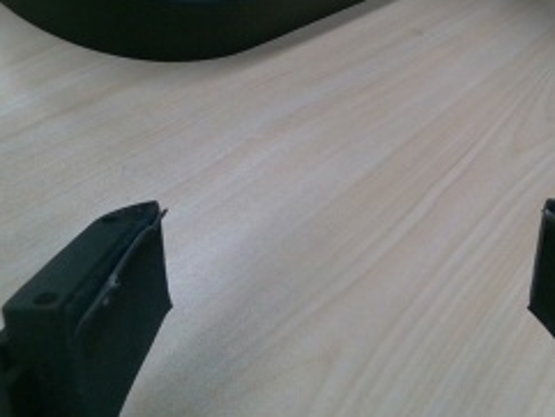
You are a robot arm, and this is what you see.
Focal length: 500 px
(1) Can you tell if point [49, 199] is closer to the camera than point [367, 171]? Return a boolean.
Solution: true
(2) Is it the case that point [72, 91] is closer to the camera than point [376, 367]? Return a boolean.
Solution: false
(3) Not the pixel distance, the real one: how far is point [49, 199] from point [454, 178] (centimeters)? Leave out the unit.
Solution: 15.4
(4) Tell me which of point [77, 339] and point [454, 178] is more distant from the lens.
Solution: point [454, 178]
